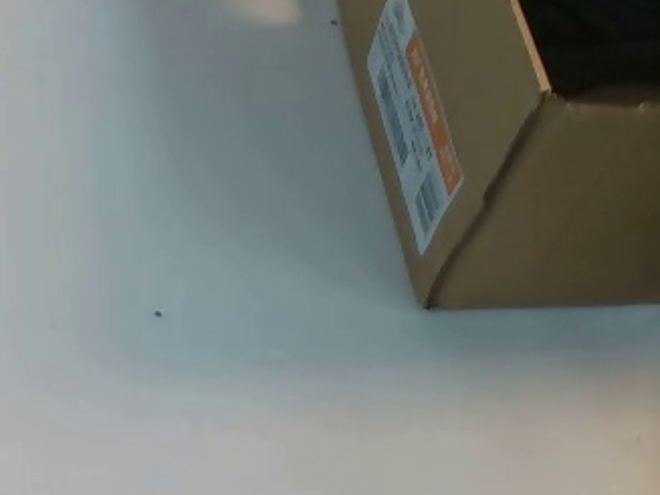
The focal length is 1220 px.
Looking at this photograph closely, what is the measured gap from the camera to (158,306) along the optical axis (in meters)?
0.474

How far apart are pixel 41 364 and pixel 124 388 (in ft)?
0.105

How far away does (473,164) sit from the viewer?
17.68 inches

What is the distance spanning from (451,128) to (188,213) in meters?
0.114

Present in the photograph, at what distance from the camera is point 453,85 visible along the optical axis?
462 millimetres

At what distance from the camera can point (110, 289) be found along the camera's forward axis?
473 millimetres

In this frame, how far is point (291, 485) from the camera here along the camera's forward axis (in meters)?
0.442

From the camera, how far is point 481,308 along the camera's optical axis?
50.9 centimetres

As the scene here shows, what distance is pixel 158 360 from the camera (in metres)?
0.460

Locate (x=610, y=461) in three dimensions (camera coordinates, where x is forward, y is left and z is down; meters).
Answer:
(0.481, -0.108, 0.083)

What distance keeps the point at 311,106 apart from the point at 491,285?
0.122 metres

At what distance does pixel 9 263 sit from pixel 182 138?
0.100 m

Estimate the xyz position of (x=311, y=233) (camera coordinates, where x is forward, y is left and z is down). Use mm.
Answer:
(513, 8, -6)

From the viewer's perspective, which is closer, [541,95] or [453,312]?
[541,95]

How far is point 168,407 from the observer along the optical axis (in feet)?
1.474

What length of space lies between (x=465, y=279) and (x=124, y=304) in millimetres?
134

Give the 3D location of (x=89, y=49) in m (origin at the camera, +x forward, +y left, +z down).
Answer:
(0.545, 0.106, -0.087)

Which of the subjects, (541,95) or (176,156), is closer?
(541,95)

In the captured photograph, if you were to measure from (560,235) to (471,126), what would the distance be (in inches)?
2.29

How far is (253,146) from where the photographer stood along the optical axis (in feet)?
1.751

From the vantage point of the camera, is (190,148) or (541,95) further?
(190,148)
